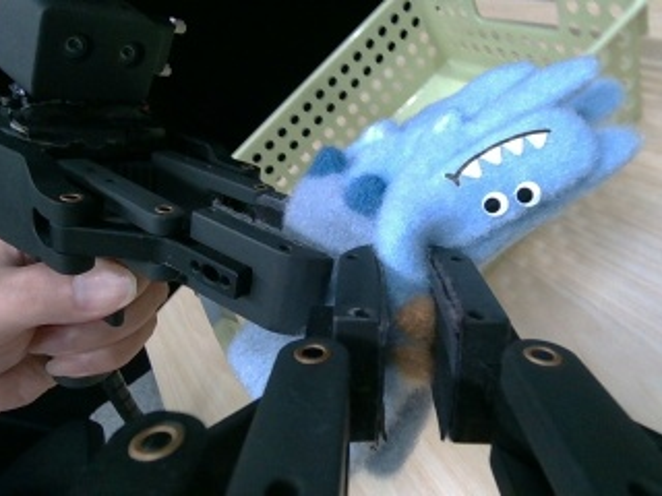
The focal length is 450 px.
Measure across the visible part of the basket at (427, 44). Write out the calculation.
Real size ≈ 25.7 cm
Edges: (277, 108), (644, 33)
Size in the image = √((644 - 277)² + (108 - 33)²) = 375 px
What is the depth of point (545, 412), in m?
0.051
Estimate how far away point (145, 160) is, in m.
0.167
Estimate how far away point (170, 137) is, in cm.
17.9
